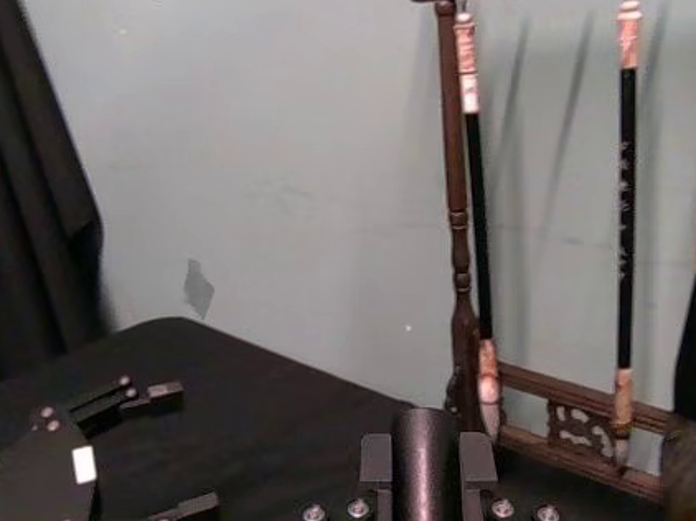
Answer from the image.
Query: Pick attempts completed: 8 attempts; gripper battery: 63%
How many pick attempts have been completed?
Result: 8 attempts have been completed.
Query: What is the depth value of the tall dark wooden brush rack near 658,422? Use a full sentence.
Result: The estimated depth of the tall dark wooden brush rack near 658,422 from the camera is 33.4 centimeters.
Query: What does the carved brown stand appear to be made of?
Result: Dark wood
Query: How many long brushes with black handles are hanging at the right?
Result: There are two of them.
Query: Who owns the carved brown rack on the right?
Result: The photo can't show who owns the rack.
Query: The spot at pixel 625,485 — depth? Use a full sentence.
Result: From the viewpoint of this photo, the spot at pixel 625,485 is 36.3 centimeters away.
